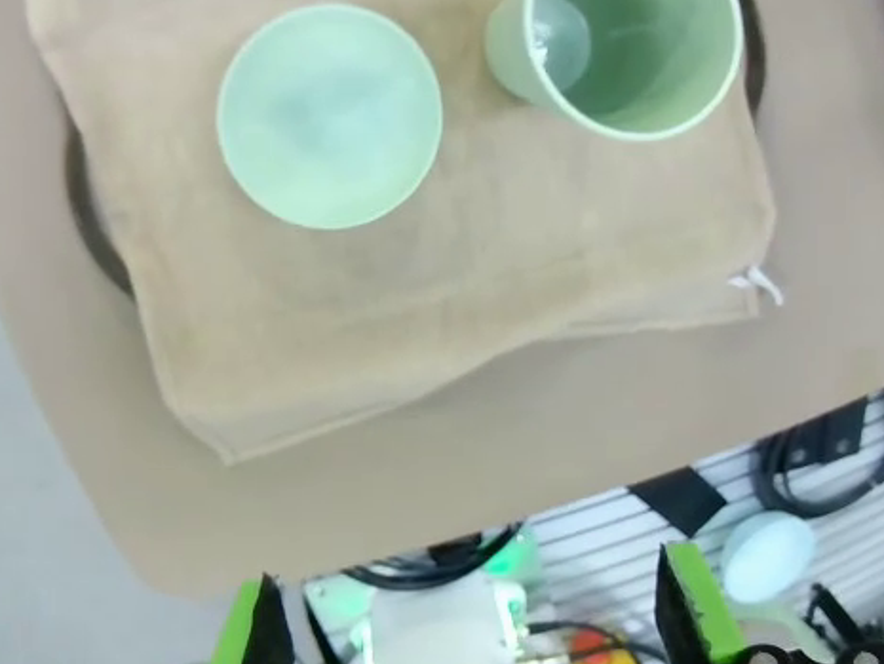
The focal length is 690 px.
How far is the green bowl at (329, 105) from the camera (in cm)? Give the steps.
True size ≈ 12.3 cm
Opposite edges: (217, 117), (442, 117)
Size in the image = 442 − 217 = 225 px
Distance = focal length × true size / size in the image = 690 × 12.3 / 225 = 37.7 cm
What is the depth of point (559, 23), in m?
0.365
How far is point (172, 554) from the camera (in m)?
0.484
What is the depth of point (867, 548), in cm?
79.3
